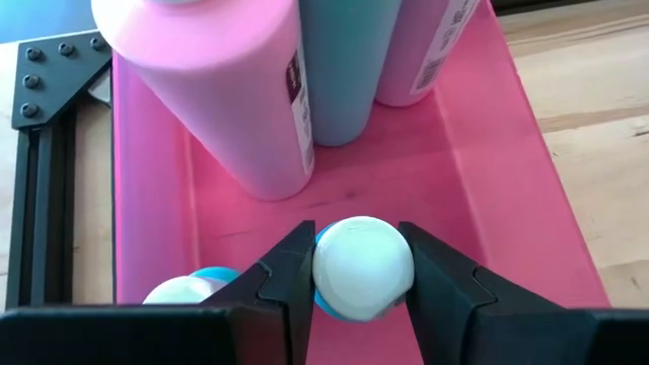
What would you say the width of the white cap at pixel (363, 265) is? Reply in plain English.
2.7 cm wide.

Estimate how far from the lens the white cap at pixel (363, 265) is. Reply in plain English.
Around 8.7 cm.

